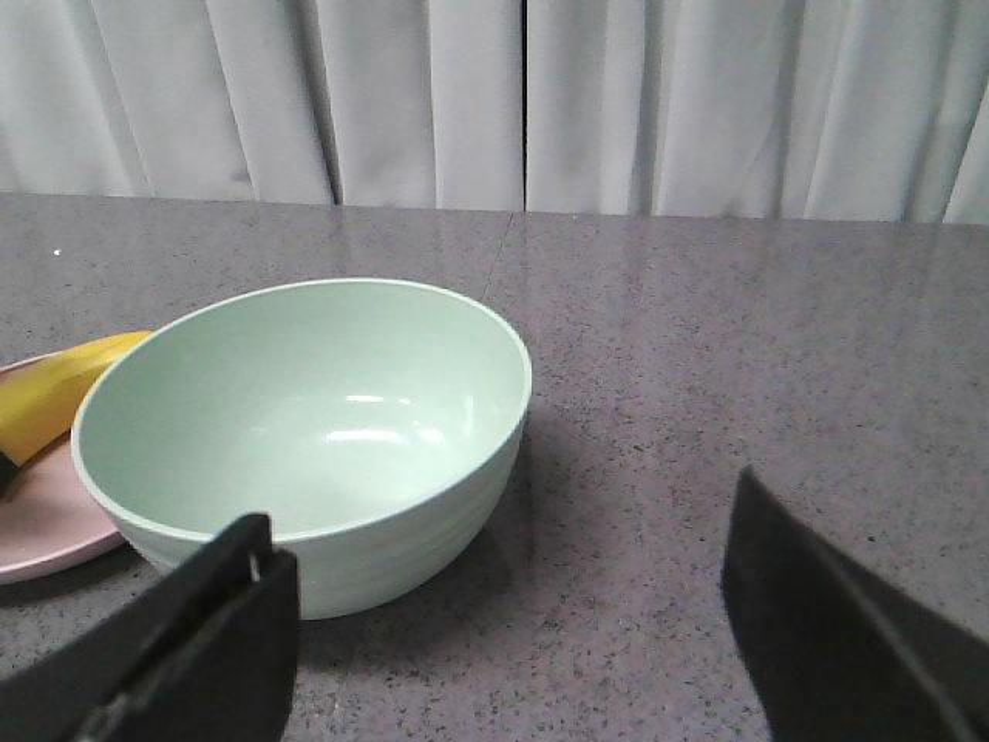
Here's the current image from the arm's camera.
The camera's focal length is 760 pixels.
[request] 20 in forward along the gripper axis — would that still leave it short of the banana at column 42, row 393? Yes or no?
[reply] no
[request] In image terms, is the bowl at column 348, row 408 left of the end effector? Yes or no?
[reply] yes
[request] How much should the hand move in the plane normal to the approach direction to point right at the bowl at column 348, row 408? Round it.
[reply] left by 9 cm, then down by 11 cm
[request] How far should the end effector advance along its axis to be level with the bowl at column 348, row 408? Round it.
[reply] 30 cm
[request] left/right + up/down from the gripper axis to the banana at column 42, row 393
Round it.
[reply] left by 27 cm, then down by 11 cm
